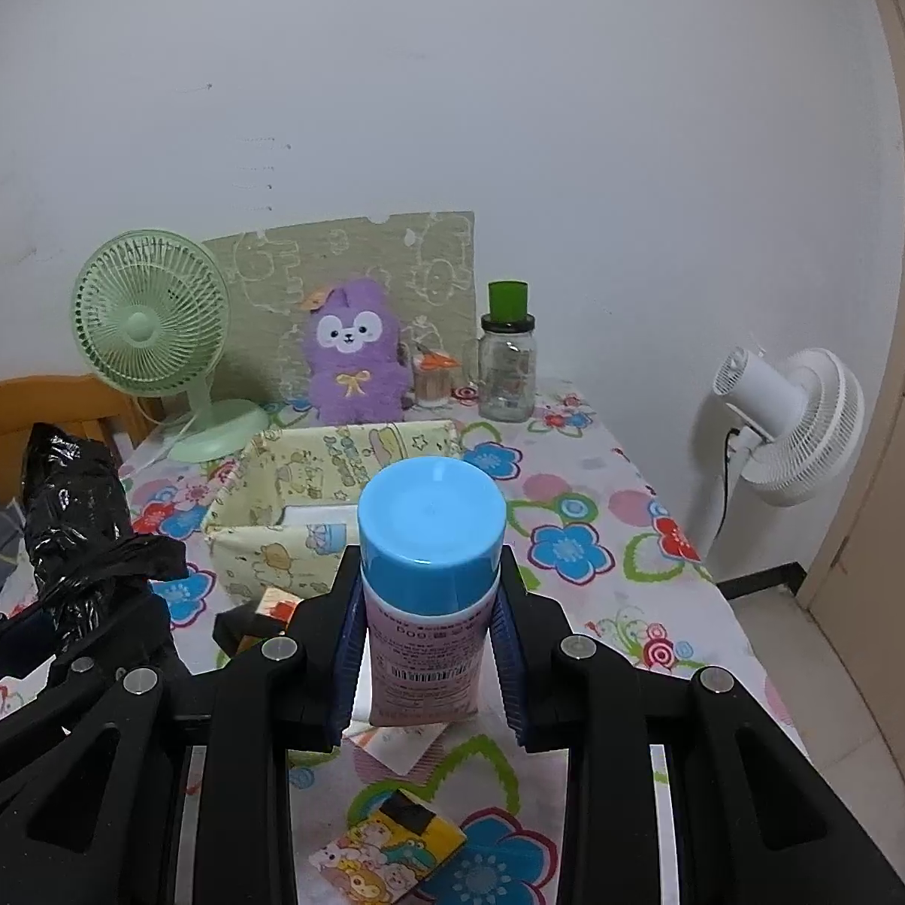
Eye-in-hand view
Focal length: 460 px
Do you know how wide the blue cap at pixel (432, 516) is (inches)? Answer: 1.0 in
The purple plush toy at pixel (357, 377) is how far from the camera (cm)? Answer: 60.8 cm
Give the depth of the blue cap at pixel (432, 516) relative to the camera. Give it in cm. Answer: 8.1 cm
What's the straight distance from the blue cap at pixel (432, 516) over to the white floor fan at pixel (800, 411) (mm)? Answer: 786 mm
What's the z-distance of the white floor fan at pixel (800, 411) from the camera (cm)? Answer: 57.5 cm
